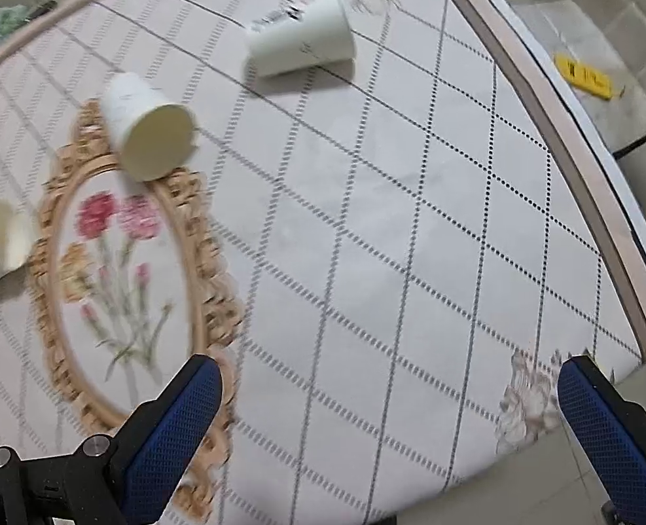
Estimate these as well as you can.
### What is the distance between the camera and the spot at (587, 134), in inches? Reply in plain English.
Relative to the camera, the spot at (587, 134) sits at a depth of 12.5 in.

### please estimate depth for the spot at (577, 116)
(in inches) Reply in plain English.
The depth of the spot at (577, 116) is 12.7 in.

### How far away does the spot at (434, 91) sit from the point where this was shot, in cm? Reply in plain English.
In camera coordinates, the spot at (434, 91) has a depth of 33.5 cm.

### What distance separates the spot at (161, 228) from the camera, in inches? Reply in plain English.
Relative to the camera, the spot at (161, 228) sits at a depth of 12.8 in.

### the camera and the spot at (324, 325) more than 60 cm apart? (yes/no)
no

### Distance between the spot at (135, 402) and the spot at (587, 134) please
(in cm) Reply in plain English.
The estimated distance from the spot at (587, 134) to the spot at (135, 402) is 48.1 cm.

